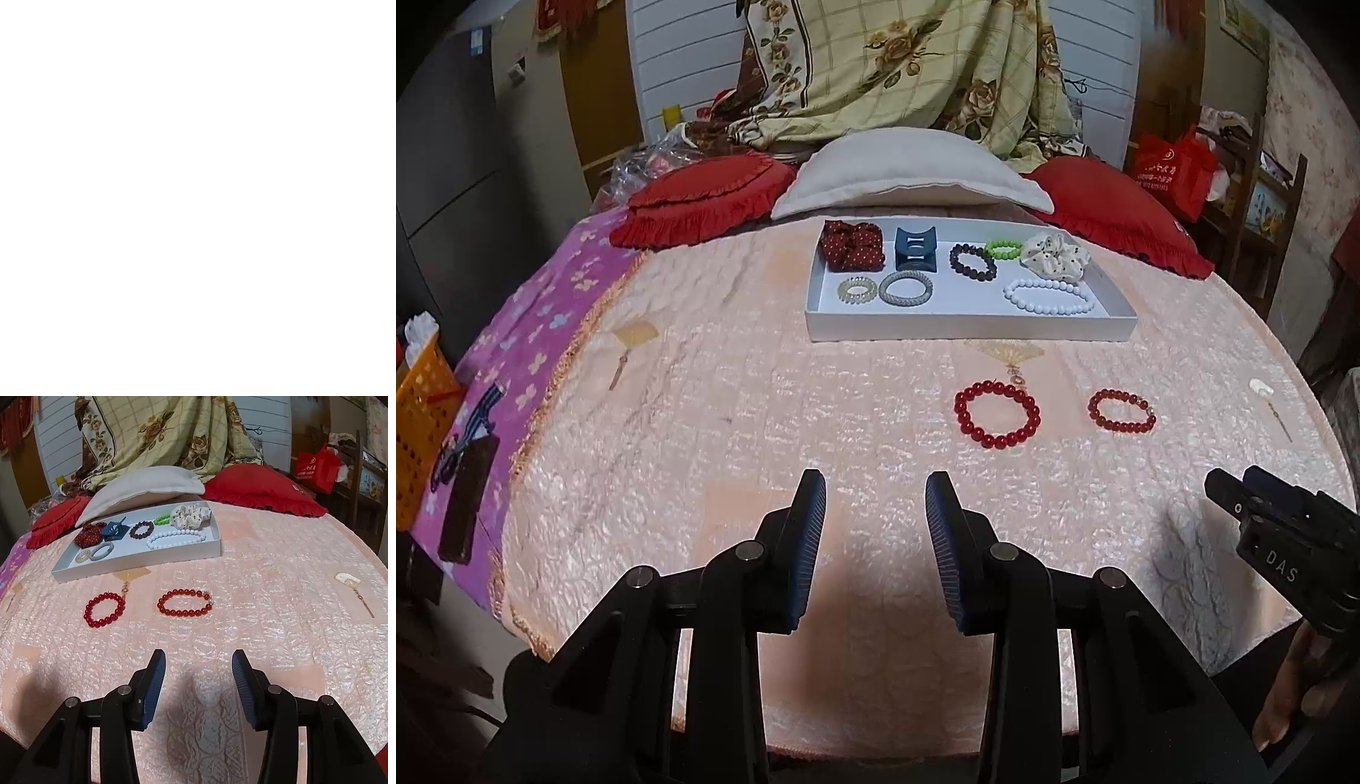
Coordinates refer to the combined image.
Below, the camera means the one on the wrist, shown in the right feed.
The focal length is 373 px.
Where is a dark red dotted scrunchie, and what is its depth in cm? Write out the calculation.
Pixel: (852, 243)
Edge pixels: (817, 245), (882, 245)
Size in pixels = 882 - 817 = 65 px
Actual size ≈ 7.3 cm
Distance = focal length * actual size / size in pixels = 373 * 7.3 / 65 = 41.9 cm
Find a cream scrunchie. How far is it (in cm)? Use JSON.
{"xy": [1054, 255], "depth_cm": 40.6}
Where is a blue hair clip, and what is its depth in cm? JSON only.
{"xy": [916, 250], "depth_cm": 40.0}
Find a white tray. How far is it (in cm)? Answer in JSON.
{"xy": [968, 323], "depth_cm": 31.6}
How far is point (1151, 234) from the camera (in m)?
0.454
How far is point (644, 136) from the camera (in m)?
0.897
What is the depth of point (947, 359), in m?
0.313
